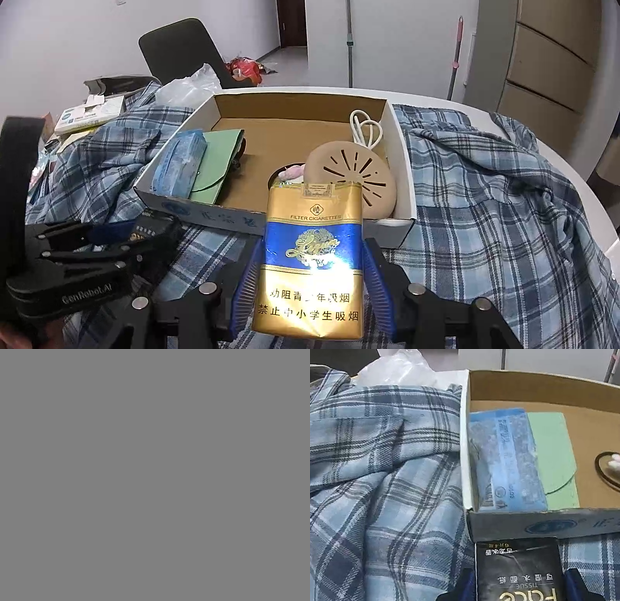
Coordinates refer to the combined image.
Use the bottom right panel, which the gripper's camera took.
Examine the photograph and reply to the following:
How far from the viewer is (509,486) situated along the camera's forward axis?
12.1 centimetres

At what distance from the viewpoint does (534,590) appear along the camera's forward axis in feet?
0.317

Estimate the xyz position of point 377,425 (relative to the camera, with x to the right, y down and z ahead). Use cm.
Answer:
(-7.6, -4.4, 18.5)

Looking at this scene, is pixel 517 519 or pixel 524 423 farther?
pixel 524 423

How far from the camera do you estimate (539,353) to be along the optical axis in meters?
1.130

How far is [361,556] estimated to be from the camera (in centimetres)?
12.8

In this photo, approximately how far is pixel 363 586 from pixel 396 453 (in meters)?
0.100

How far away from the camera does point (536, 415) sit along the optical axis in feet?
0.574

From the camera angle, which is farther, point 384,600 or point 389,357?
point 389,357

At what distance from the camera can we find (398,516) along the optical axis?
159 mm

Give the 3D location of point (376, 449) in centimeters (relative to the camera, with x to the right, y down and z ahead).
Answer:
(-7.2, -2.2, 17.4)

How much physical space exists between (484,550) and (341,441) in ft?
0.488

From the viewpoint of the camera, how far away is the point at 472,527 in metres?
0.116

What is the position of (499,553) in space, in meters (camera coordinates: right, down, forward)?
(0.017, 0.042, 0.115)

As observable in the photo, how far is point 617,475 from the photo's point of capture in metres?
0.172

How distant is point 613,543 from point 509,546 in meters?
0.084

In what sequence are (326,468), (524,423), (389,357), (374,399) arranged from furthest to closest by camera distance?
(389,357)
(374,399)
(326,468)
(524,423)

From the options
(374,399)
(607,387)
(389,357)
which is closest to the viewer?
(374,399)

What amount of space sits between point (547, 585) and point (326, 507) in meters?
0.156

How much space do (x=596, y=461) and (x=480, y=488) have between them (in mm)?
128

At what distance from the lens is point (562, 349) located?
3.570 ft

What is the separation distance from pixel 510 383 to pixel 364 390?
0.508 ft
